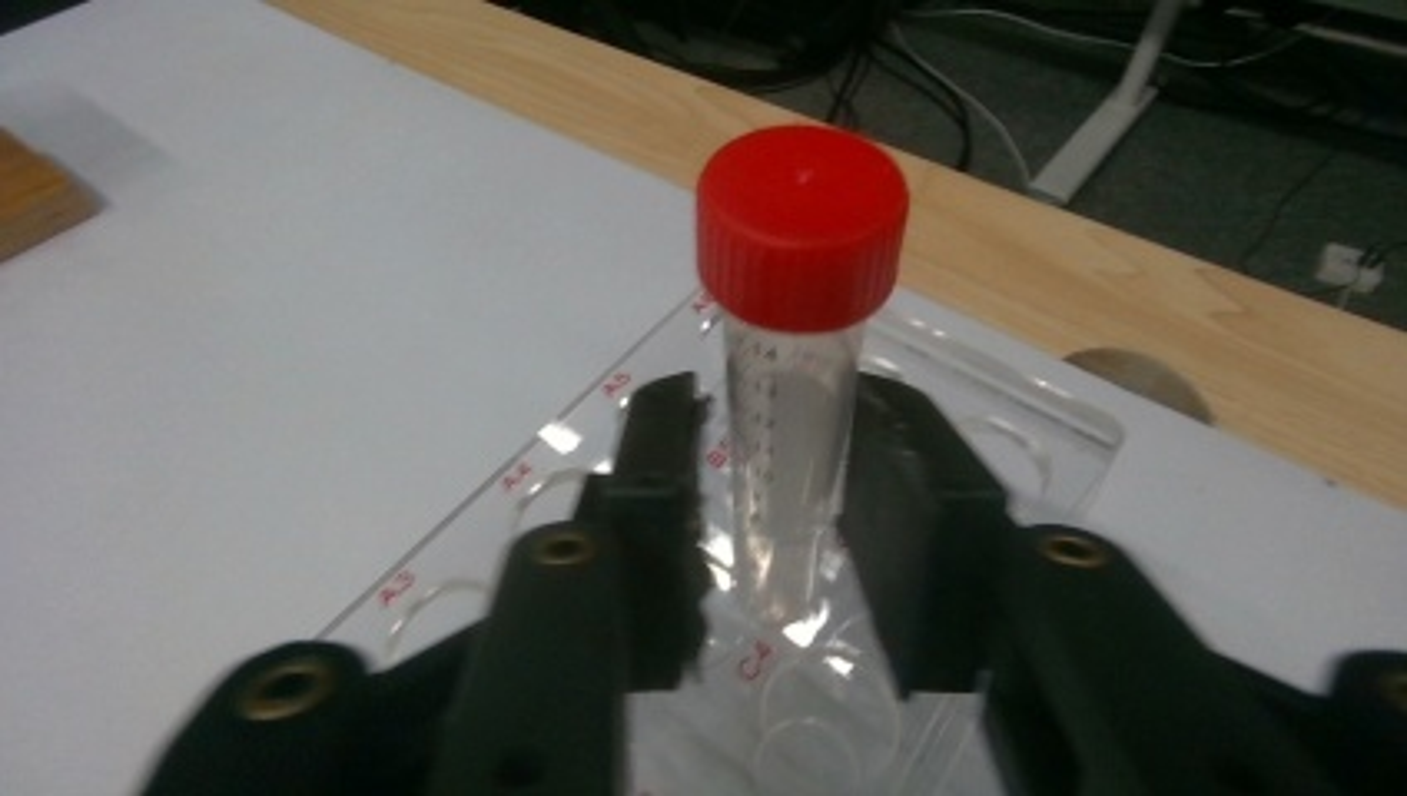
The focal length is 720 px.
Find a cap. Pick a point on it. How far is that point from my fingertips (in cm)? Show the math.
Where the fingertips would meet: pixel (759, 439), depth ~ 11.2 cm
Cap: pixel (804, 194), depth ~ 5.5 cm
Forward = object depth - fingertip depth = 5.5 - 11.2 = -5.7 cm
Right of the fingertips ~ -0.1 cm
Down from the fingertips ~ -2.2 cm
Distance = sqrt(forward**2 + right**2 + down**2) = sqrt((-5.7)**2 + (-0.1)**2 + (-2.2)**2) = 6.1 cm
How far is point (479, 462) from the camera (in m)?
0.203
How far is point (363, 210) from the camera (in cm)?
27.7
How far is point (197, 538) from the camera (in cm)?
19.2
